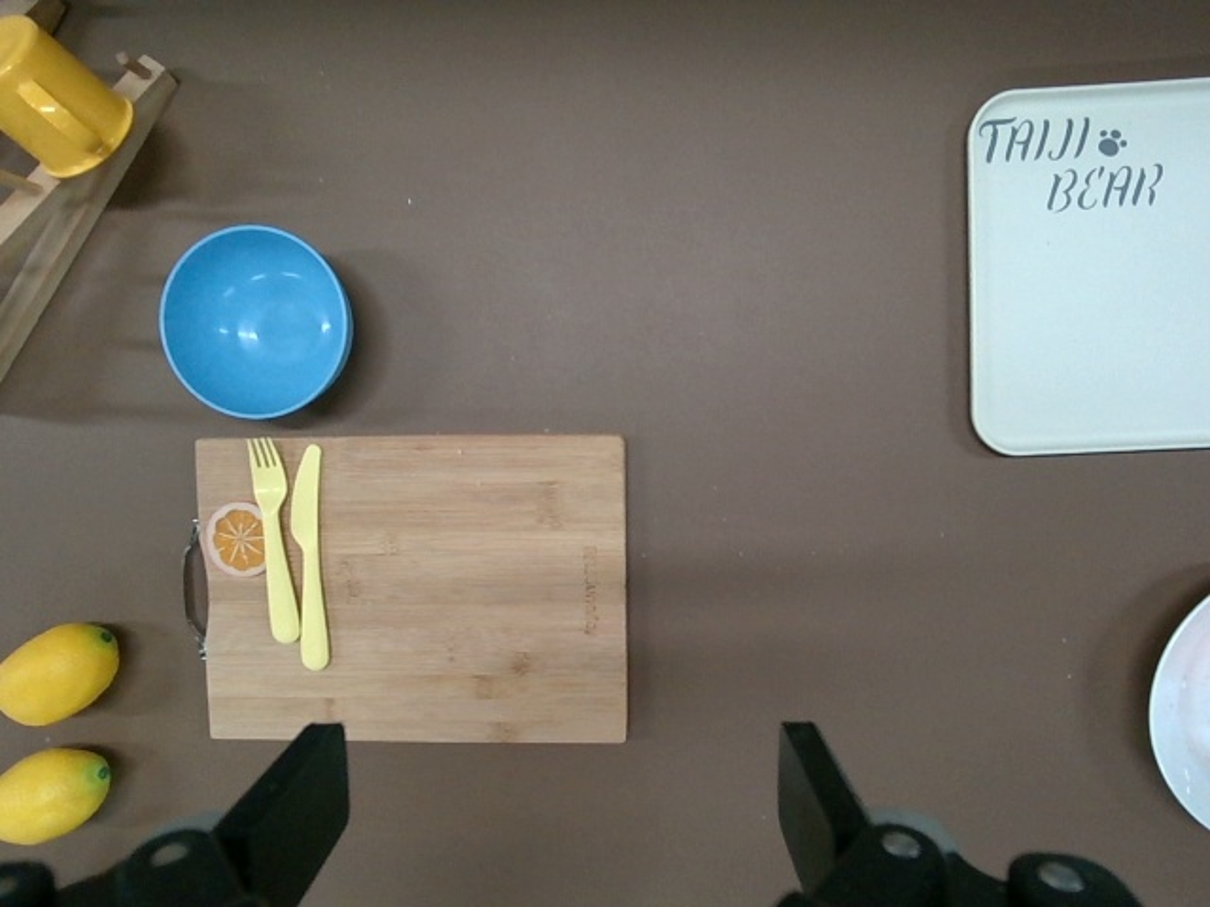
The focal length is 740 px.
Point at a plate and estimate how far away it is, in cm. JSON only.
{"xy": [1086, 174], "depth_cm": 54.3}
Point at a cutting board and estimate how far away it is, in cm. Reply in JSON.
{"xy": [477, 548], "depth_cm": 55.8}
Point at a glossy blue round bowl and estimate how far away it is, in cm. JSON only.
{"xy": [254, 307], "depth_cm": 55.0}
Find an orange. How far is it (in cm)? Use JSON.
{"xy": [233, 539], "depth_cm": 56.2}
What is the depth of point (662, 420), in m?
0.561
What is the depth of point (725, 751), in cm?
57.7
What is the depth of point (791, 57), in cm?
54.2
